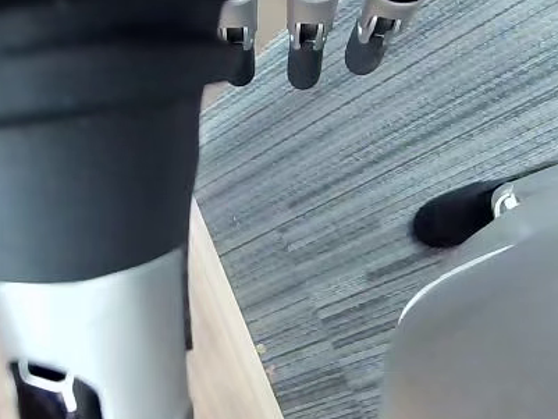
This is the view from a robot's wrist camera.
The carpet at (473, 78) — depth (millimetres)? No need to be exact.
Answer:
Its depth is about 555 mm.
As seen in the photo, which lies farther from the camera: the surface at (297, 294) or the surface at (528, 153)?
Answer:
The surface at (297, 294) is deeper.
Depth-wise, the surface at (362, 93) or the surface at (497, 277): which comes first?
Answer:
The surface at (497, 277).
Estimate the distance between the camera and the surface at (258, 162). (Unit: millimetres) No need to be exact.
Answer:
Close to 669 mm.
